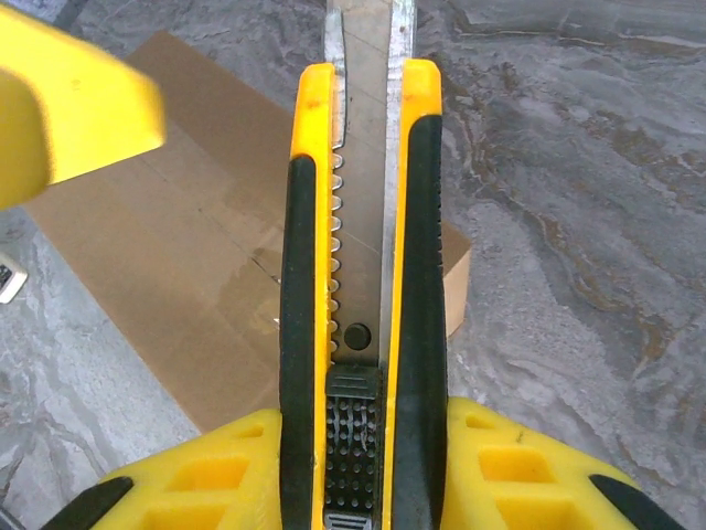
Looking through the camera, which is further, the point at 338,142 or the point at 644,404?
the point at 644,404

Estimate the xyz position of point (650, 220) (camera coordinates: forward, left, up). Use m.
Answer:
(0.313, -0.217, 0.033)

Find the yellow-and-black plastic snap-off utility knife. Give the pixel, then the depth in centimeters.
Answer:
[359,255], 8.6 centimeters

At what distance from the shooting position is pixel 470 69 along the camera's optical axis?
0.386 metres

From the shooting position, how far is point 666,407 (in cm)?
27.8

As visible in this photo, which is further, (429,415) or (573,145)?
(573,145)

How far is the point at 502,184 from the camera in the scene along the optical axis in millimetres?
349

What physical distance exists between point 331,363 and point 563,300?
27.5cm

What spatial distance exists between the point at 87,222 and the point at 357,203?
0.195 m

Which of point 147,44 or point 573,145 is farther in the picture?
point 573,145

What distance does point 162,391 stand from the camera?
0.372 m

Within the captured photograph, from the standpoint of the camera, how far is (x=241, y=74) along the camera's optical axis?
454 mm

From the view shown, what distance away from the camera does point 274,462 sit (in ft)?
0.226

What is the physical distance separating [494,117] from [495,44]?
0.077 m

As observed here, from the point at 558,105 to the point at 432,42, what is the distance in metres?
0.133

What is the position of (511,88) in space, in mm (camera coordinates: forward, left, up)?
(371, -136, 153)

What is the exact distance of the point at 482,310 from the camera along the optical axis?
12.79 inches

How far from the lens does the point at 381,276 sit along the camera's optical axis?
3.34 inches
